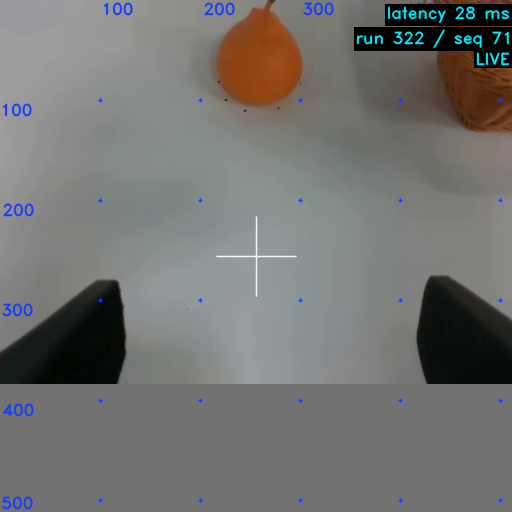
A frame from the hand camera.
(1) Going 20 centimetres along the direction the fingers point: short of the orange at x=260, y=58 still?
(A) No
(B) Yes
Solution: B
